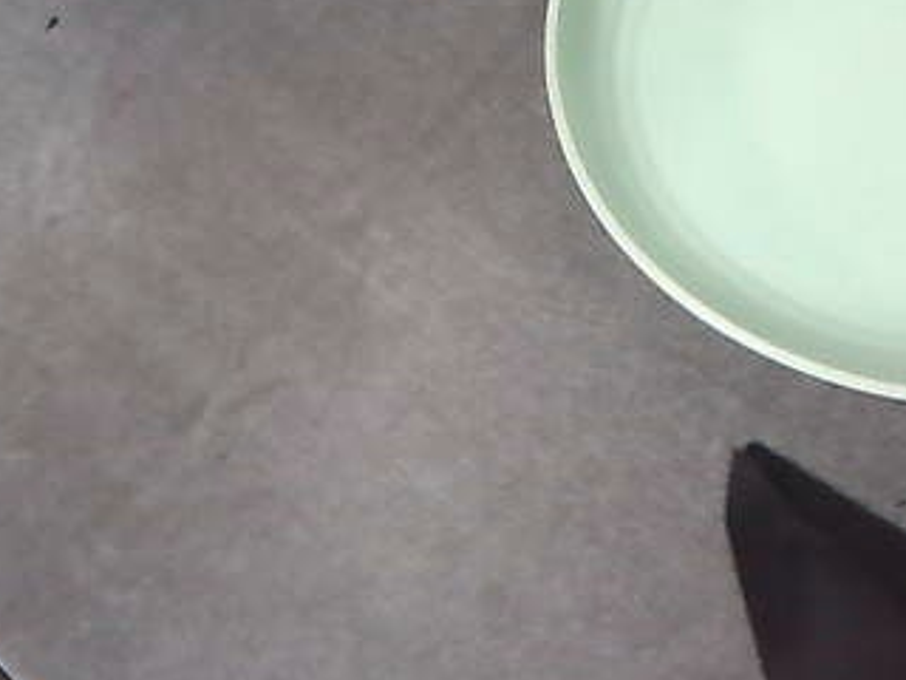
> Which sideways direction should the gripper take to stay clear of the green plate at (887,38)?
left
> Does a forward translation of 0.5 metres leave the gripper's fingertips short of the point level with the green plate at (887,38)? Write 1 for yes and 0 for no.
0
